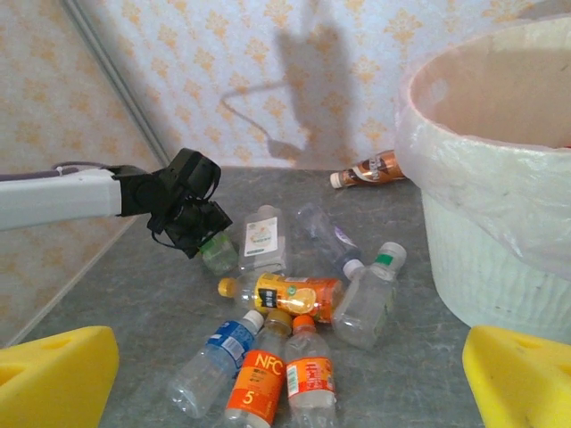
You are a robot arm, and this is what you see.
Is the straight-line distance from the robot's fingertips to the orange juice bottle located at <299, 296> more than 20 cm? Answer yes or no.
Yes.
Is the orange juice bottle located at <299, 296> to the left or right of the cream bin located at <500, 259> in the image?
left
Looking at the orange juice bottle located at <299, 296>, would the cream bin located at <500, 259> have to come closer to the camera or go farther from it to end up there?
farther
